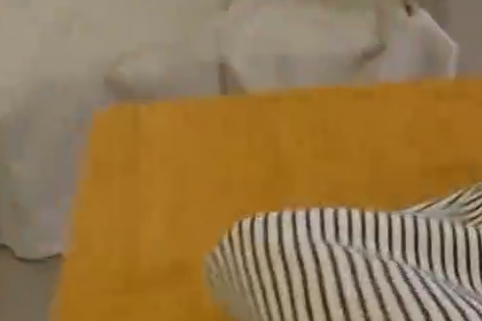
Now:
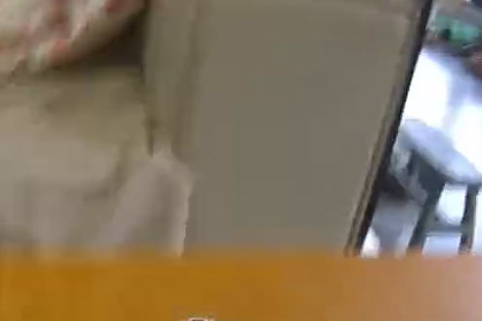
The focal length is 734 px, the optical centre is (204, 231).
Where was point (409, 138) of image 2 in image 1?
out of view
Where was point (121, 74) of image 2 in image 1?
out of view
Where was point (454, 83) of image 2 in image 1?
out of view
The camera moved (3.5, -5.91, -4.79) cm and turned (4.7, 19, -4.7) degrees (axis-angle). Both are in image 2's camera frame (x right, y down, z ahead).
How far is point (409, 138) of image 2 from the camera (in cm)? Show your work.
In image 1: out of view, so can't triangulate
Depth by eye ≈ 153.7 cm
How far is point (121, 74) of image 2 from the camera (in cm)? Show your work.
In image 1: out of view, so can't triangulate
Depth by eye ≈ 84.2 cm
